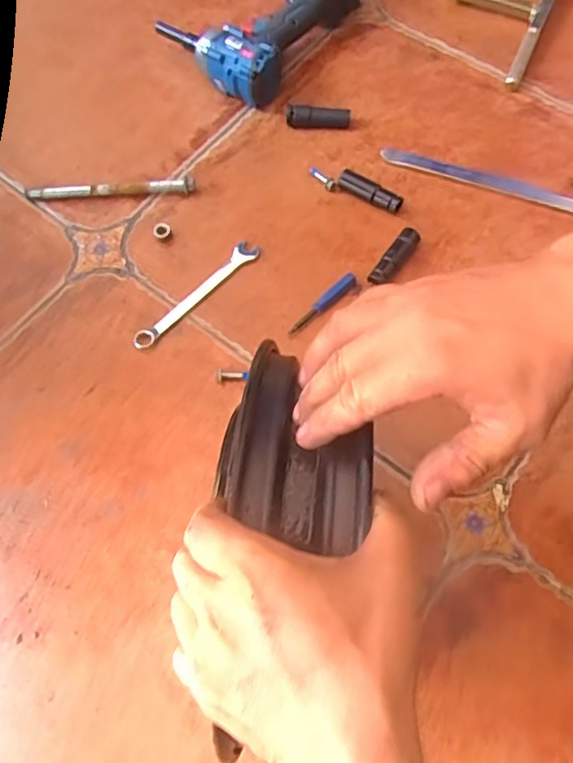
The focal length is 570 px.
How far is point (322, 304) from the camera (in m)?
0.60
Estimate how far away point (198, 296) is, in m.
0.62
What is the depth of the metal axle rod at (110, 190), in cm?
67.9
